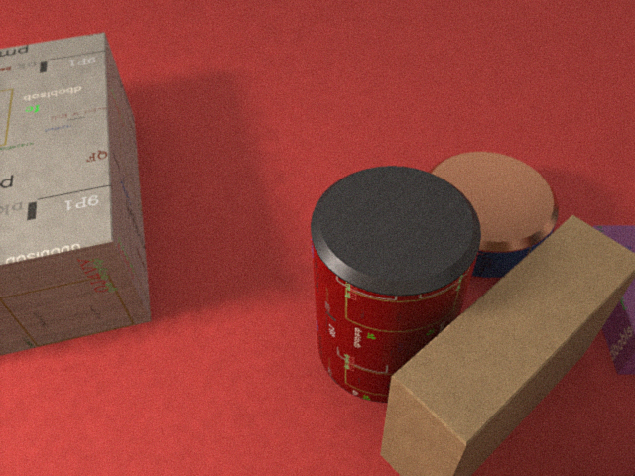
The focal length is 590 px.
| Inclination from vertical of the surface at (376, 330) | 0 deg |
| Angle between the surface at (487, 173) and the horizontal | 0 deg |
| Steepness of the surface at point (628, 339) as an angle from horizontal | 90 deg |
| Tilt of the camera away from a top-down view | 40 deg |
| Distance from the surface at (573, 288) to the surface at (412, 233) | 7.5 cm |
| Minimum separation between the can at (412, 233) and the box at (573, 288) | 0.7 cm |
